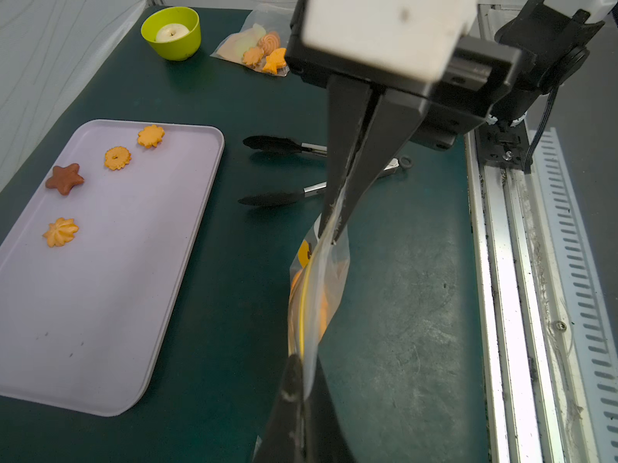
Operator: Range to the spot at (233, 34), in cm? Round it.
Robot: About 53 cm from the camera.
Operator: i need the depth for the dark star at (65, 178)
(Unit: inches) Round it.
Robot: Somewhere near 15 in.
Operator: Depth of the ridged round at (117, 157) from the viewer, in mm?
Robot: 407 mm from the camera.
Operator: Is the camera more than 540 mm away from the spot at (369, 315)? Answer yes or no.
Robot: no
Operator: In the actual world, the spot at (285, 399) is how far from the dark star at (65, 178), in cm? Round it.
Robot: Around 49 cm, point to point.
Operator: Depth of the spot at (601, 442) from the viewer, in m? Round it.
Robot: Approximately 0.26 m.
